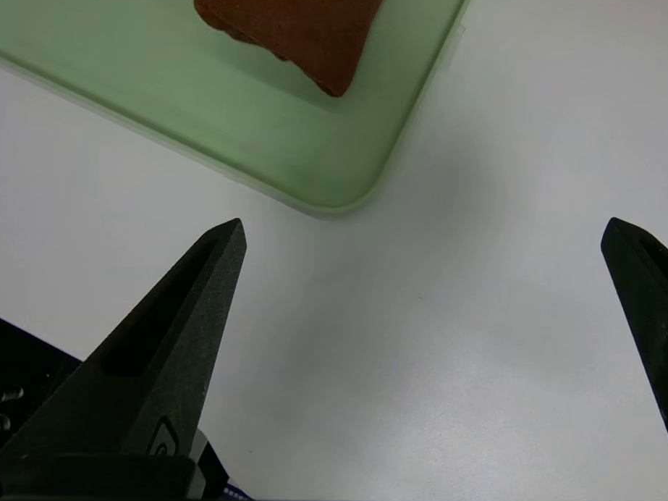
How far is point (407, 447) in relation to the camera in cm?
26.6

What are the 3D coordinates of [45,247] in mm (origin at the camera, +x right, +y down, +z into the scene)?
(-177, -2, 307)

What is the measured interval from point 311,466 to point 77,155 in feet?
0.78

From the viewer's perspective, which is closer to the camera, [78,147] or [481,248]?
[481,248]

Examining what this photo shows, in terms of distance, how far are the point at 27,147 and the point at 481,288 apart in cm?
29.3

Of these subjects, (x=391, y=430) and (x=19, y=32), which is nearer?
(x=391, y=430)

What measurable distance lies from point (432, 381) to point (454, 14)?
0.718 ft

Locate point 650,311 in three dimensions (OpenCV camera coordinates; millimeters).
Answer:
(62, 12, 85)

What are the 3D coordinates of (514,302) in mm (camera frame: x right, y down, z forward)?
(105, 30, 262)

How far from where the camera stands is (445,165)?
10.74 inches

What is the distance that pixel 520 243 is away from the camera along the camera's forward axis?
0.26 metres

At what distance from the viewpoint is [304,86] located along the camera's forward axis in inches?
11.29

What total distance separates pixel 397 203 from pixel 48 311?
0.730 ft

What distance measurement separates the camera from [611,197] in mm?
257

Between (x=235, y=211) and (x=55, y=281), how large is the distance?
0.12 m

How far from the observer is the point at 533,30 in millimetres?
270

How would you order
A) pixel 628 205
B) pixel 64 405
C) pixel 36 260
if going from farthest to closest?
pixel 36 260, pixel 628 205, pixel 64 405

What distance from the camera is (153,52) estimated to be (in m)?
0.30

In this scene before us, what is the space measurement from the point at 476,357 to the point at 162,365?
220 millimetres

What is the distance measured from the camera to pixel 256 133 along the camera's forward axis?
29.0 centimetres

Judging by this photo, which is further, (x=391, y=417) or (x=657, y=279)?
(x=391, y=417)

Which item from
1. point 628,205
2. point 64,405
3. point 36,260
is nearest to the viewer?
point 64,405

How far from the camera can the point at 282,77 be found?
0.949 feet
